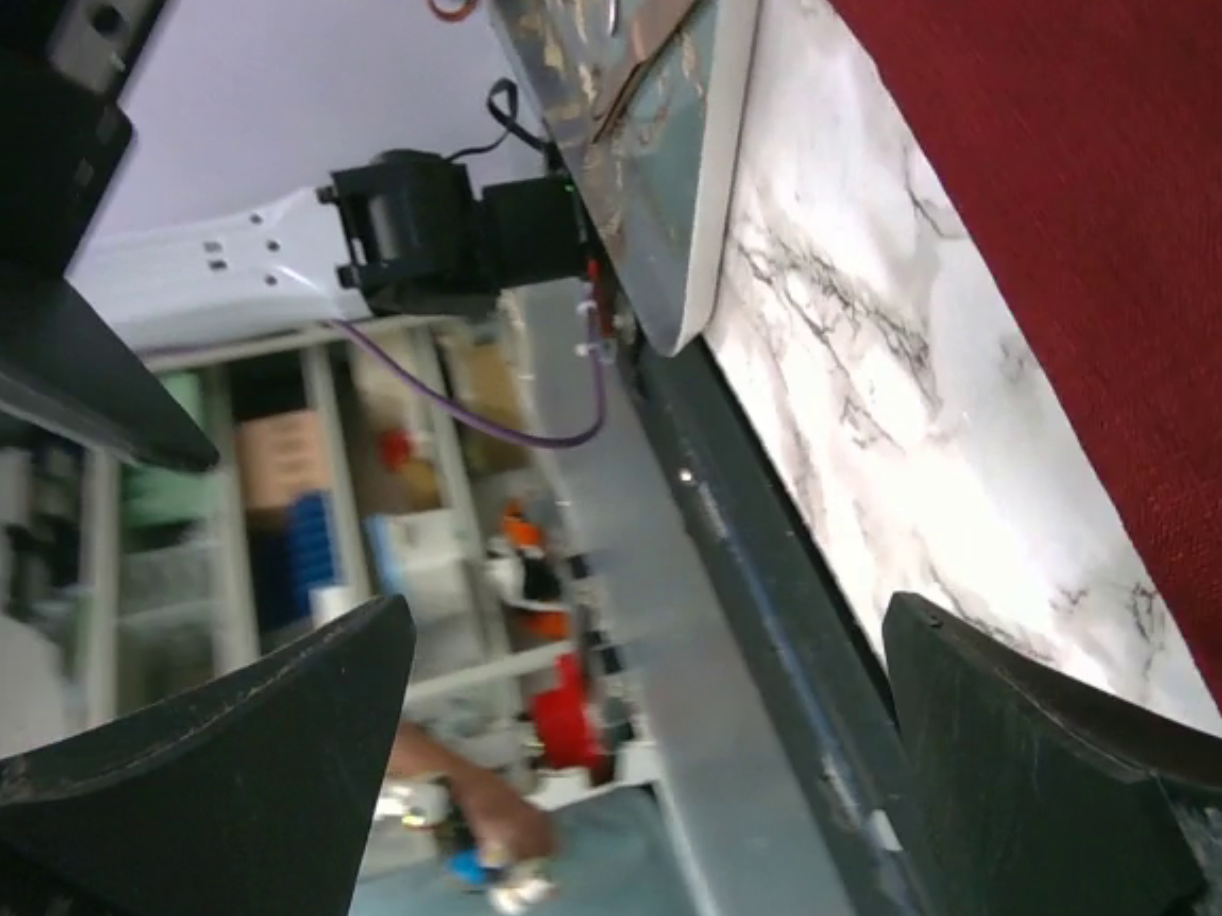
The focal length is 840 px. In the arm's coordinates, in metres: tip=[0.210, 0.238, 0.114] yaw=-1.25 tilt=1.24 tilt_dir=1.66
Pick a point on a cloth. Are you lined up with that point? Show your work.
Cloth: pixel (1138, 147)
Spot straight below the gripper: (1099, 492)
Offset right in the image: about -0.009 m, ignoring height (the point only appears right of the landing spot because of the viewpoint)
Offset up in the image: about 0.069 m
Image right, in the arm's axes = (cos(yaw), sin(yaw)) = (cos(-1.25), sin(-1.25)) = (0.315, -0.949)
Image up, in the arm's axes = (-sin(yaw), cos(yaw)) = (0.949, 0.315)
Move = offset right * image right + offset up * image up = -0.009 * (0.315, -0.949) + 0.069 * (0.949, 0.315) = (0.063, 0.030) m
Target = tip + move = (0.210, 0.238) + (0.063, 0.030) = (0.273, 0.268) m
Length of the move = sqrt(0.063^2 + 0.030^2) = 0.070 m
Lined up (within 0.02 m)? 0.070 >= 0.02, so no
